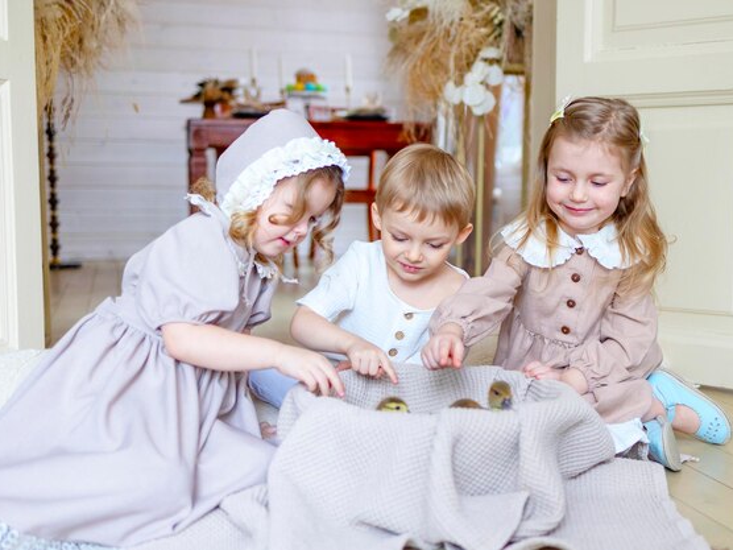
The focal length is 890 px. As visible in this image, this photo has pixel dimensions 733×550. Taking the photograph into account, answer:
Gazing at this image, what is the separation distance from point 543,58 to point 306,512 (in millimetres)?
1892

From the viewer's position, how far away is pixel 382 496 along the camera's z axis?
1.23 metres

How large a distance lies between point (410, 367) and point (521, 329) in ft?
1.36

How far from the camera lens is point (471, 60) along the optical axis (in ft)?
11.1

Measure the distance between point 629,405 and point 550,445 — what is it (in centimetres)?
47

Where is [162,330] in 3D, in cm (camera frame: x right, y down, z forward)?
(-32, 9, 140)

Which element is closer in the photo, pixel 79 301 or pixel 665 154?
pixel 665 154

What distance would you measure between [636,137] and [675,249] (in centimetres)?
61

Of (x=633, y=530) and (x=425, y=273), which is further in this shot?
(x=425, y=273)

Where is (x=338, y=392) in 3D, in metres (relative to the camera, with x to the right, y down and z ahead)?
(-0.04, 0.18, 1.35)

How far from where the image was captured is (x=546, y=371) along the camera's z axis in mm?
1732

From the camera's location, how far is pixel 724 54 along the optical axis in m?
2.17

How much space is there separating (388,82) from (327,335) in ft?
14.4

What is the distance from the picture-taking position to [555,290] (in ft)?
6.09

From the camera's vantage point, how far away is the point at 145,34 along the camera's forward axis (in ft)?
17.7

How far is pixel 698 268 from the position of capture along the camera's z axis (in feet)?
7.42

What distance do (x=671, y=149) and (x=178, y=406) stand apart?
1.47m

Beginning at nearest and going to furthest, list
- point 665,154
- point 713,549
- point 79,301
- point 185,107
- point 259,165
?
point 713,549
point 259,165
point 665,154
point 79,301
point 185,107

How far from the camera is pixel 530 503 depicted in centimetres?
128

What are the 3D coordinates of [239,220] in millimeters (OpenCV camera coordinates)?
(-211, -90, 1465)

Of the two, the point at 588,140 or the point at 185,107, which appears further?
the point at 185,107

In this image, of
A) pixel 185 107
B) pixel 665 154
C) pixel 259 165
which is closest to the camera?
pixel 259 165

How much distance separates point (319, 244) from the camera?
1.65 metres
